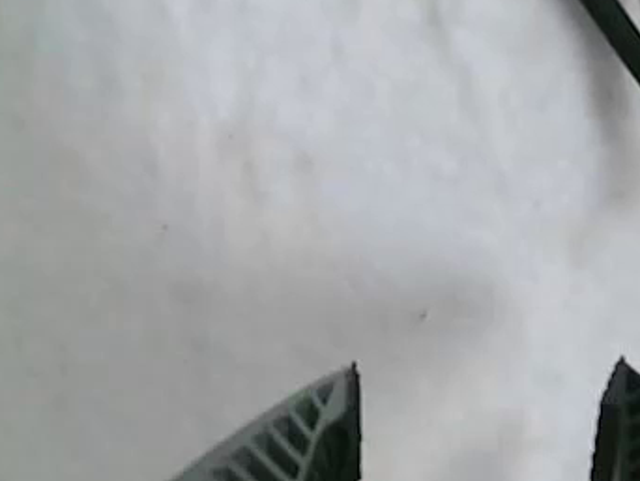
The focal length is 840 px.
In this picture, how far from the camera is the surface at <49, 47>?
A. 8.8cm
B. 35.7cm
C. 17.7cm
C. 17.7cm
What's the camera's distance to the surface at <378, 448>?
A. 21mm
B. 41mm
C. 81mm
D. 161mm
D. 161mm
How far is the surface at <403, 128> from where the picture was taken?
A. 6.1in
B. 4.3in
A. 6.1in
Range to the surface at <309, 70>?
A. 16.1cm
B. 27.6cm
A. 16.1cm
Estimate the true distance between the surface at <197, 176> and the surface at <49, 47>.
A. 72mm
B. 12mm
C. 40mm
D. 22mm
C. 40mm
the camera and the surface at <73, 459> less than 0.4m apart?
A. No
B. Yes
B. Yes
